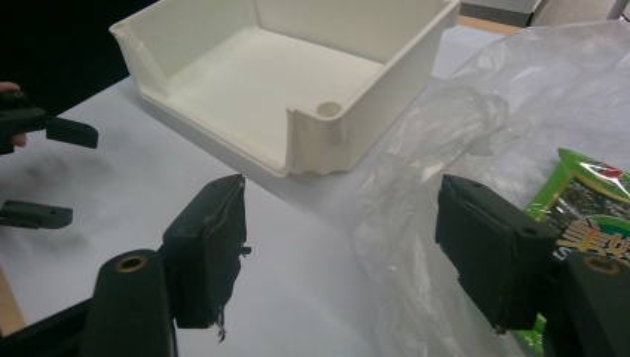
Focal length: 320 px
**What's the distance from my viewpoint to the spot at x=348, y=329 in inches?**
7.9

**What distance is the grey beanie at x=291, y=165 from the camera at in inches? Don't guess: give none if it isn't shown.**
none

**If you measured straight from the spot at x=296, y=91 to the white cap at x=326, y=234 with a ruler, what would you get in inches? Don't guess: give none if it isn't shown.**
none

**How far from the camera would you say the spot at x=357, y=113 is in inches?**
8.5

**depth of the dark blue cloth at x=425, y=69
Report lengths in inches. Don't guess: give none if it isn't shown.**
none

**Is it more than 10 in from the camera to the shallow white plastic tray at x=297, y=82? True or false? Don't guess: give none if it isn't shown.**
true

